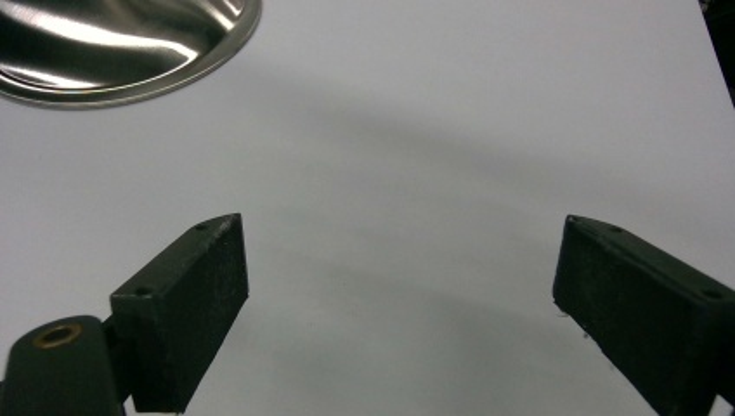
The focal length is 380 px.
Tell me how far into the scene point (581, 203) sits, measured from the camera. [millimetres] approx. 149 millimetres
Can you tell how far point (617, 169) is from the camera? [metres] approx. 0.16 metres
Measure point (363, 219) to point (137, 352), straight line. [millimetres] approx. 92 millimetres
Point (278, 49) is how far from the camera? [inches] approx. 7 inches
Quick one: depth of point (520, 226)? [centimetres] approx. 14 centimetres
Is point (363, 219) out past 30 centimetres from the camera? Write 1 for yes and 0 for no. 0
